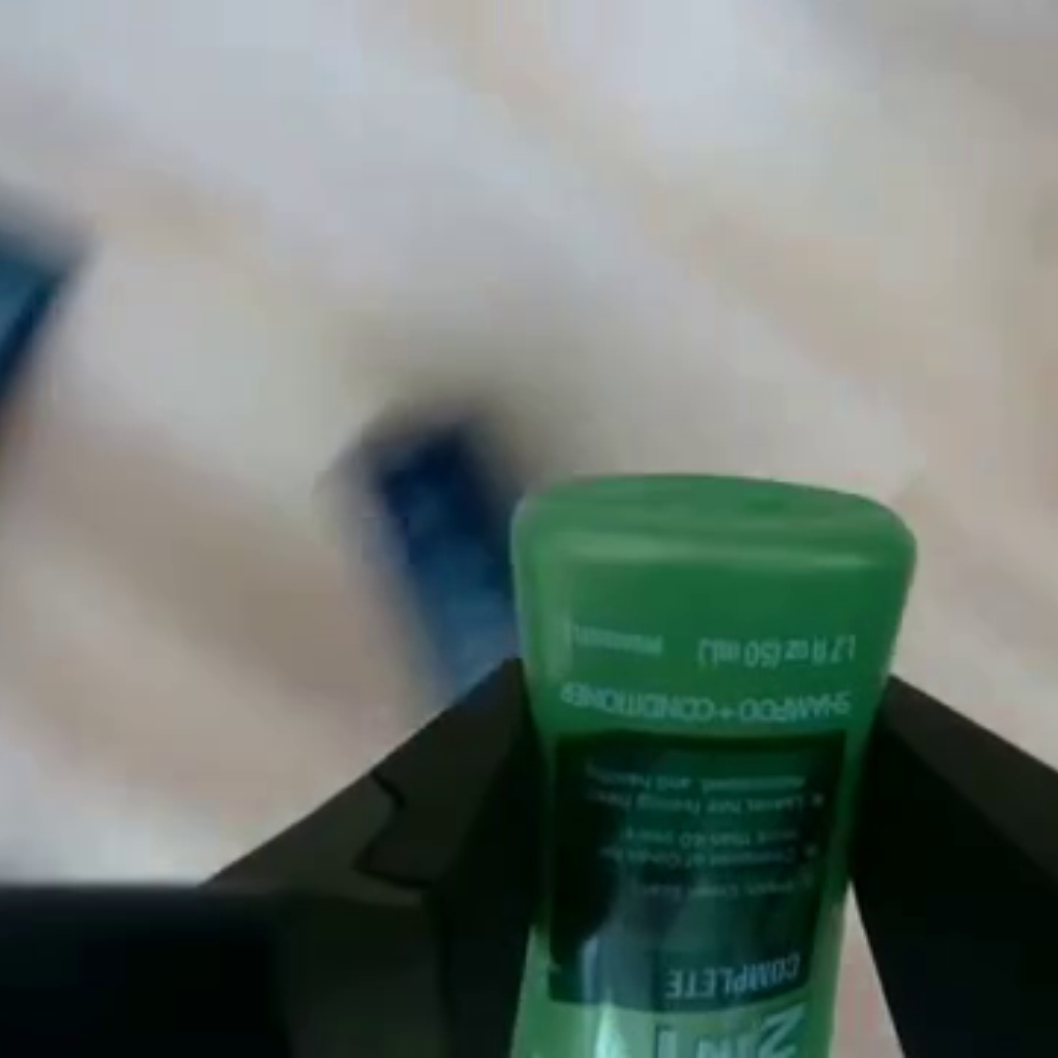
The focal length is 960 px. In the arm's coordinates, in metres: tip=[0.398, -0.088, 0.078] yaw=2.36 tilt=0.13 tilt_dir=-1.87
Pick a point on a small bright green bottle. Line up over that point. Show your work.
Small bright green bottle: pixel (706, 733)
Going straight down, the gripper lands at: (692, 694)
Error right in the image ≈ 0.001 m
Error up in the image ≈ 0.009 m, ignoring height (the point only appears below the landing spot because of the viewpoint)
Image right, in the arm's axes = (cos(yaw), sin(yaw)) = (cos(2.36), sin(2.36)) = (-0.710, 0.704)
Image up, in the arm's axes = (-sin(yaw), cos(yaw)) = (-0.704, -0.710)
Move = error right * image right + error up * image up = 0.001 * (-0.710, 0.704) + 0.009 * (-0.704, -0.710) = (-0.007, -0.006) m
Goal = tip + move = (0.398, -0.088) + (-0.007, -0.006) = (0.391, -0.094) m
Length of the move = sqrt((-0.007)^2 + (-0.006)^2) = 0.009 m
Already lined up (within 0.02 m)? 0.009 < 0.02, so yes
